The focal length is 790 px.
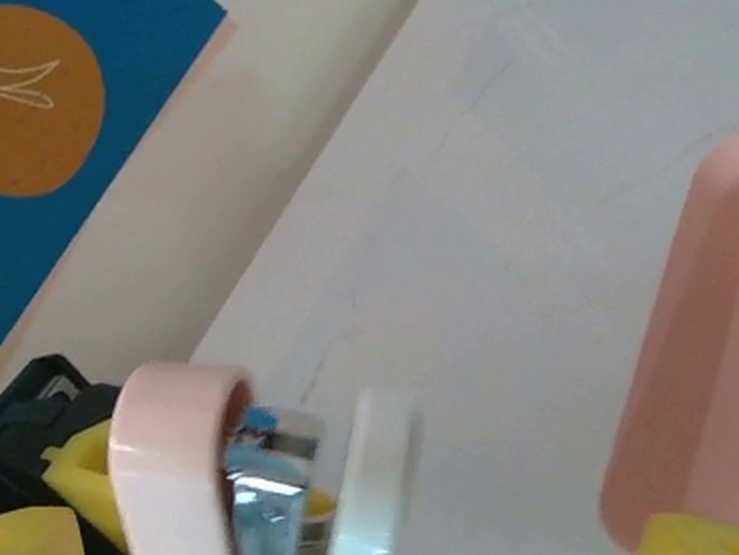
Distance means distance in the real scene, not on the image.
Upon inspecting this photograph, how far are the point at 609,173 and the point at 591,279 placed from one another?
2.79 inches

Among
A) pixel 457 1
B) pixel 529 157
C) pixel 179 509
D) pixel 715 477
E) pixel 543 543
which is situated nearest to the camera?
pixel 179 509

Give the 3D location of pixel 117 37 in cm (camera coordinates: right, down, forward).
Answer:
(-22.8, -21.7, 69.9)

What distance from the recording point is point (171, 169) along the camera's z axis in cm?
74.1

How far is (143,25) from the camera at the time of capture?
2.330 ft

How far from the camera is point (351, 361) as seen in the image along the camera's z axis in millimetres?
517

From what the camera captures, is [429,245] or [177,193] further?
[177,193]

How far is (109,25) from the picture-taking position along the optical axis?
69.4 cm

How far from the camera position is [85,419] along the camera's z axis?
0.172 metres

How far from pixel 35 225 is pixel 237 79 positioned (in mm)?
237

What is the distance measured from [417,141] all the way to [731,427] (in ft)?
1.209

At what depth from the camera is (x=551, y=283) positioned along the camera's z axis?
0.423 metres

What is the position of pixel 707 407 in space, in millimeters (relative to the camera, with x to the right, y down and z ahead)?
(135, 52, 316)

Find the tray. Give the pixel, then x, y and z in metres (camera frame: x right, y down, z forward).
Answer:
(673,367), at (0.118, 0.035, 0.308)

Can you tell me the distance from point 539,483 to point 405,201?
27.3 cm

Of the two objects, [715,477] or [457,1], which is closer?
[715,477]

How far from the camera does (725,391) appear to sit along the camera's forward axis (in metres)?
0.316

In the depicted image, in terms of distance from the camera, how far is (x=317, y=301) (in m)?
0.595
